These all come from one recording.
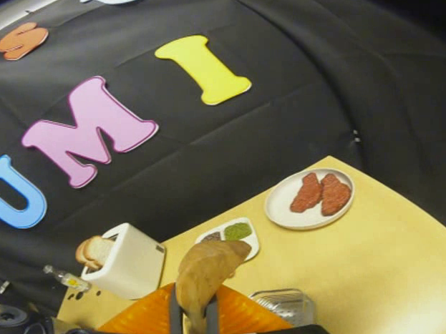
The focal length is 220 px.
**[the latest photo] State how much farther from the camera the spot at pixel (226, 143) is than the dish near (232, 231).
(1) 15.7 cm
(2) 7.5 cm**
1

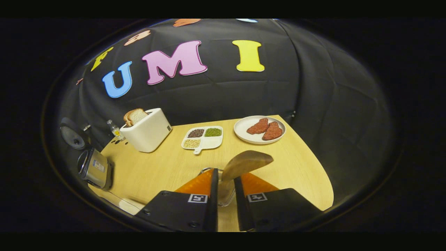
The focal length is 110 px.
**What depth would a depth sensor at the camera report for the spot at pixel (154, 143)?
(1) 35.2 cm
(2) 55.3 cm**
1

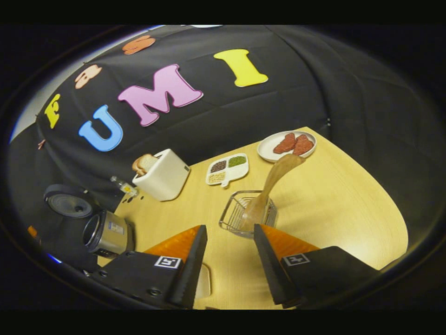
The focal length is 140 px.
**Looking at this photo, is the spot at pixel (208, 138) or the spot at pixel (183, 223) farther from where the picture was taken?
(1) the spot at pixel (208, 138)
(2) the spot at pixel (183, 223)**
1

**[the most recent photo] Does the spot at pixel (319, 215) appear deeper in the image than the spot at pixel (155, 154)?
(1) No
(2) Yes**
1

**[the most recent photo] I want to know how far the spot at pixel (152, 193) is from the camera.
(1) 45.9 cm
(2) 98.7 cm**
1

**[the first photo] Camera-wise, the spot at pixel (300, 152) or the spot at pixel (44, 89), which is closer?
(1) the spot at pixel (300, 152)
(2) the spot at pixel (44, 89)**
2

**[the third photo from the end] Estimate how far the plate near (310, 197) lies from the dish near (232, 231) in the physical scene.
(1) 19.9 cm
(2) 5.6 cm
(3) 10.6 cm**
1

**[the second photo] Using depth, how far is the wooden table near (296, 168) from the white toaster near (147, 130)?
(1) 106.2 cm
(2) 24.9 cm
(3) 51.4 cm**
3

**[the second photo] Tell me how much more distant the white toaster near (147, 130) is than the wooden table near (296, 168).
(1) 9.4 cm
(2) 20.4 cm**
1

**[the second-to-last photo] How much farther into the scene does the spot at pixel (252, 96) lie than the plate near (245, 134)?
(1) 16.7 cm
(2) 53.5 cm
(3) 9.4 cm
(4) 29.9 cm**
1

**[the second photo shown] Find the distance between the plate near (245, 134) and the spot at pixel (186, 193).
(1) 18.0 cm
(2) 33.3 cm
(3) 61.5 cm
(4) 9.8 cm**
2

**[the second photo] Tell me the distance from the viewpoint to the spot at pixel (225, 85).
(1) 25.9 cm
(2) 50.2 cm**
2

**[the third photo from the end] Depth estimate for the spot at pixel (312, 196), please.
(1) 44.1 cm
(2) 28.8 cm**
1

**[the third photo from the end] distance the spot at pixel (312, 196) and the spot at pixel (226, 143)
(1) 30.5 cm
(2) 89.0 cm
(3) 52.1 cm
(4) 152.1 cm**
1

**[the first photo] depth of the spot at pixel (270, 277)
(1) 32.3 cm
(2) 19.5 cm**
1

